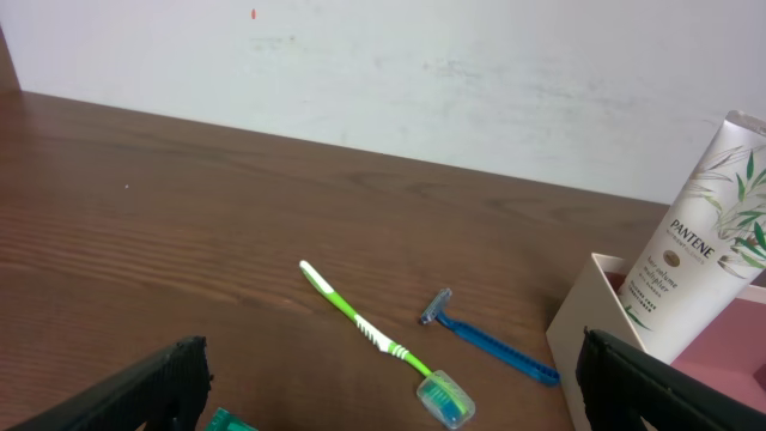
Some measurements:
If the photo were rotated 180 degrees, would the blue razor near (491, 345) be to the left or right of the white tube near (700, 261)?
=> right
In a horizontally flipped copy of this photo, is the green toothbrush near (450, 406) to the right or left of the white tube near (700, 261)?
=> right
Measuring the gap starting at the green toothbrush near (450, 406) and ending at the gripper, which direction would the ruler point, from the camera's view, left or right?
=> left
